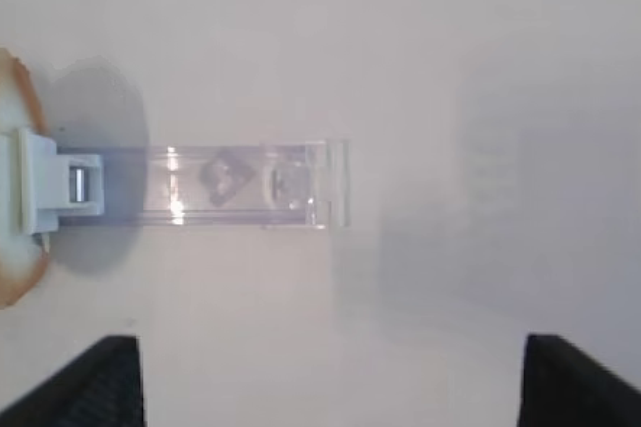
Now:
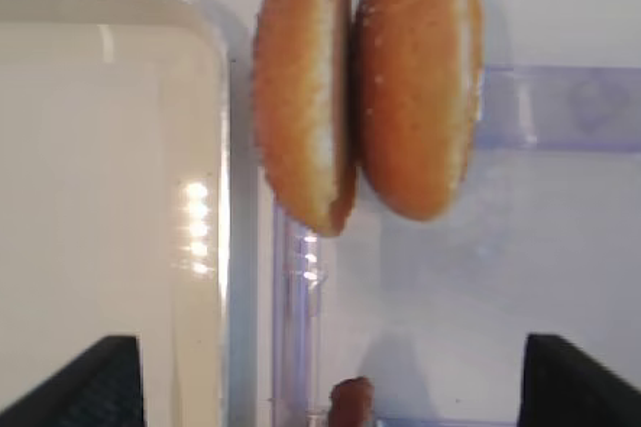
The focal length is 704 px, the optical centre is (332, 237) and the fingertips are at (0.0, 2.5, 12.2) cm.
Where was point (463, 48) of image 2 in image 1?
out of view
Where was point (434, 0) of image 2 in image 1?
out of view
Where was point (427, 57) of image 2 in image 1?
out of view
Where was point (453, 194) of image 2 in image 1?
out of view
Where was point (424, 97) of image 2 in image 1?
out of view
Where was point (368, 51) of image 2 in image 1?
out of view
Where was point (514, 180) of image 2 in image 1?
[157, 253]
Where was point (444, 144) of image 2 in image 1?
out of view
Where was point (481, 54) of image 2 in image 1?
out of view
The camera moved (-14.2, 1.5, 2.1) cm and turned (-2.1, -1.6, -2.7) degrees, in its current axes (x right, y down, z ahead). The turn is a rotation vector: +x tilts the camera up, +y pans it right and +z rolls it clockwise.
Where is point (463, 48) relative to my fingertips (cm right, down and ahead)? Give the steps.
Match in image 1: out of view, so can't triangulate
Estimated depth ≈ 19.4 cm
Right of the camera = (x - centre x) * depth / focal length = (463 - 332) * 19.4 / 704 = 3.6 cm
Down from the camera = (y - centre y) * depth / focal length = (48 - 237) * 19.4 / 704 = -5.2 cm
Offset = (right, down, depth) - fingertips = (3.6, -5.2, 19.4) - (0.0, 2.5, 12.2) = (3.6, -7.7, 7.2) cm
Would the fingertips close on that exact spot? no
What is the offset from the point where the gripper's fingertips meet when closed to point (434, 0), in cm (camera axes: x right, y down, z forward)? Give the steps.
Match in image 1: out of view, so can't triangulate
Estimated depth ≈ 19.7 cm
Right of the camera = (x - centre x) * depth / focal length = (434 - 332) * 19.7 / 704 = 2.9 cm
Down from the camera = (y - centre y) * depth / focal length = (0 - 237) * 19.7 / 704 = -6.6 cm
Offset = (right, down, depth) - fingertips = (2.9, -6.6, 19.7) - (0.0, 2.5, 12.2) = (2.9, -9.1, 7.5) cm
Would the fingertips close on that exact spot? no
